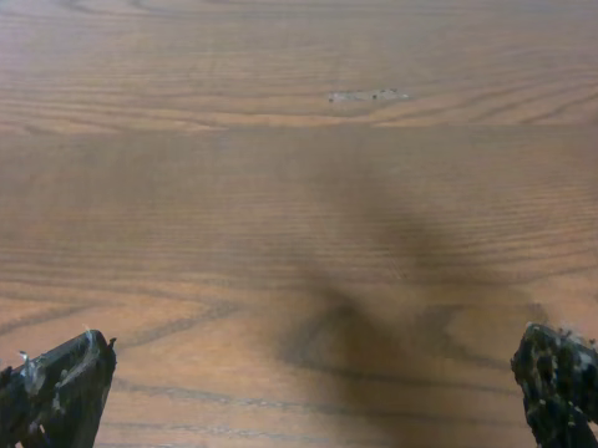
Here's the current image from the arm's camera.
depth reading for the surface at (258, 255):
31.9 cm
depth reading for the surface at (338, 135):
38.5 cm
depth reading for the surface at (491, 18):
47.9 cm
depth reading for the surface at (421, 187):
34.8 cm
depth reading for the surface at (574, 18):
47.2 cm
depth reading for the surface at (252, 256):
31.8 cm
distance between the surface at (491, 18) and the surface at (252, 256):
41.7 cm
